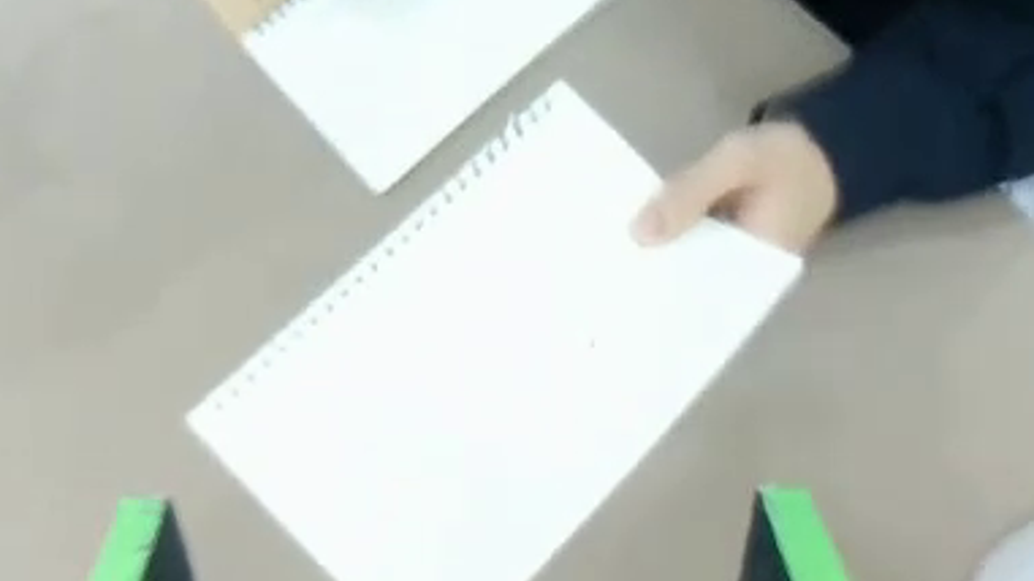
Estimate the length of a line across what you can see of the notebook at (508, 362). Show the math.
Real size ≈ 17.8 cm
Edges: (385, 239), (623, 477)
Size in pixels = √((623 - 385)² + (477 - 239)²) = 337 px
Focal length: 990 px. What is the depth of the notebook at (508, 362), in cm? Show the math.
Depth = focal length · real size / size in pixels = 990 · 17.8 / 337 = 52.3 cm
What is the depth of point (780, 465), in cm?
47.3
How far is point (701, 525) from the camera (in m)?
0.472
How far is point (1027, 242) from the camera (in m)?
0.478
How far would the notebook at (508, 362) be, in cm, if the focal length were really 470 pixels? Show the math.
Depth = focal length · real size / size in pixels = 470 · 17.8 / 337 = 24.8 cm
